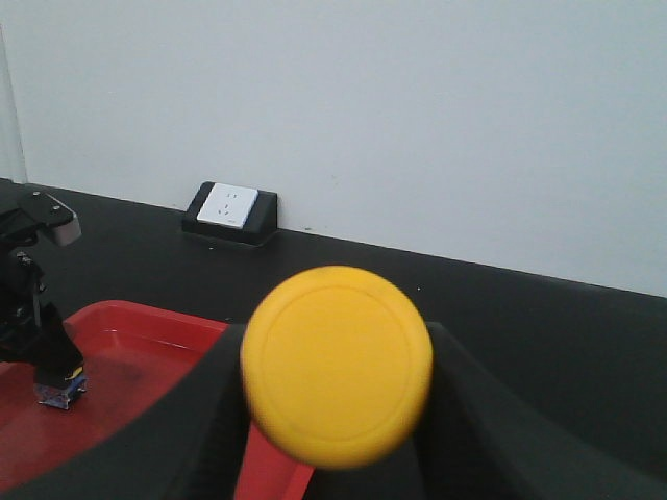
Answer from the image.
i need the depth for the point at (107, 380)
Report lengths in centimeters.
54.4 centimeters
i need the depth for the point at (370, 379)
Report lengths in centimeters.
9.7 centimeters
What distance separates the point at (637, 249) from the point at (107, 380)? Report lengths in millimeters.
751 millimeters
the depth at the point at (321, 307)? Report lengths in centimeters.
10.3 centimeters
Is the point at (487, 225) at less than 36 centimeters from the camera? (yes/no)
no
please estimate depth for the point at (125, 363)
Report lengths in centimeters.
57.2 centimeters
